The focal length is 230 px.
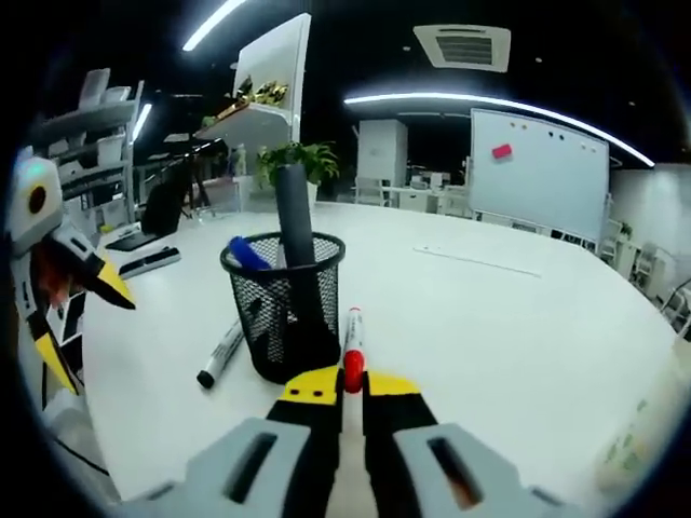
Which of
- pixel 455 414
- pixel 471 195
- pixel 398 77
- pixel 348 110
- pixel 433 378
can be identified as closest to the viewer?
pixel 455 414

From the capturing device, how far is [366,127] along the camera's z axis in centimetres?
485.0

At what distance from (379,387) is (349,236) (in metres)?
0.497

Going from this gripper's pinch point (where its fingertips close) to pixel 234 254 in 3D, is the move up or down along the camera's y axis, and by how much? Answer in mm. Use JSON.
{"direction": "up", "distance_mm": 58}

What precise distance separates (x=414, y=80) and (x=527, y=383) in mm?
3917

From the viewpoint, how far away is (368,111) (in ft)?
14.882

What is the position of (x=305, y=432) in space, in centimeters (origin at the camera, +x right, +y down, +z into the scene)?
(-1.5, 5.1, 5.2)

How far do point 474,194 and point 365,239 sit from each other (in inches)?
34.26

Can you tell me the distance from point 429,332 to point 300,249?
0.159 m

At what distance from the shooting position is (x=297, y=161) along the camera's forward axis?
813 mm

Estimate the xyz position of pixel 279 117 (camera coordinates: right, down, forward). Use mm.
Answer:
(-403, -755, 986)

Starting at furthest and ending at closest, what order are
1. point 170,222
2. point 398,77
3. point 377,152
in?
point 377,152
point 398,77
point 170,222

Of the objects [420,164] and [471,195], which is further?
[420,164]

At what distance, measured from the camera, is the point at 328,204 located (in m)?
1.159

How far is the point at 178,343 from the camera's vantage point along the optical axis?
0.555 ft

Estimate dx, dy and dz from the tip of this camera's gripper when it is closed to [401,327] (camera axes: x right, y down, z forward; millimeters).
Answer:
(36, 16, 100)

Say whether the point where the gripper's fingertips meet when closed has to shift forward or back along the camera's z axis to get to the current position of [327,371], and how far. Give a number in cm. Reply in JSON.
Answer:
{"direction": "back", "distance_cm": 3.2}

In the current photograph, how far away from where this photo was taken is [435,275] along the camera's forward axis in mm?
356

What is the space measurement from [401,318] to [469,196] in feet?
3.638

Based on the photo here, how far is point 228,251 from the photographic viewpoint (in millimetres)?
147

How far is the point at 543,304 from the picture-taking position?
0.829 feet

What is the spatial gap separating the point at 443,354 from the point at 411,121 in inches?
234.42

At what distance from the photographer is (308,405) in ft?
0.220

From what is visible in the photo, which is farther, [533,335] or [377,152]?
[377,152]

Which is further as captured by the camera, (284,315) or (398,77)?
(398,77)

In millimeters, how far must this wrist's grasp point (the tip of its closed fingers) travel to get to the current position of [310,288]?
54

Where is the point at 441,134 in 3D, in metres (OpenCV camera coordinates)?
(2.058, -3.016, 4.607)
